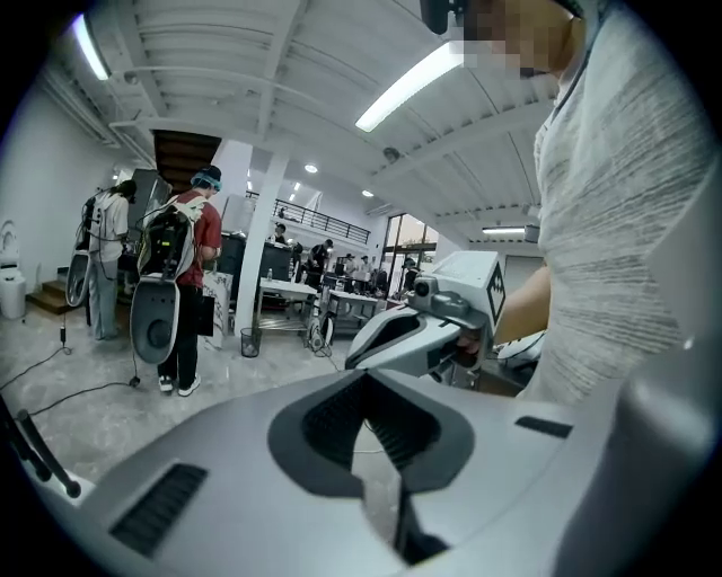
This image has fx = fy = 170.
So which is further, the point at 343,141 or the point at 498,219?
point at 498,219

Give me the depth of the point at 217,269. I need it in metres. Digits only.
1.95

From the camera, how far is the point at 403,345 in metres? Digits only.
0.14

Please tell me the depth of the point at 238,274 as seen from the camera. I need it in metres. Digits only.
2.16

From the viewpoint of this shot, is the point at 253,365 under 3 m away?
yes

